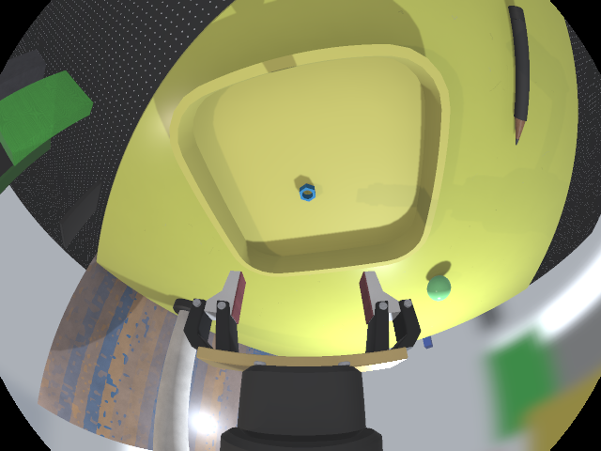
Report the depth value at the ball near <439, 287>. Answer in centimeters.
24.8 cm
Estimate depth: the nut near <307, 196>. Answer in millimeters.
180 mm
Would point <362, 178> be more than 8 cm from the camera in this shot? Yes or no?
yes
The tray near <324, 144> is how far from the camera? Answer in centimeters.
15.0 cm
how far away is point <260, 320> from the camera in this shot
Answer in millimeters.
404 mm
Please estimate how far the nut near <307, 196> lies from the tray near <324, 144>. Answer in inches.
1.9 in
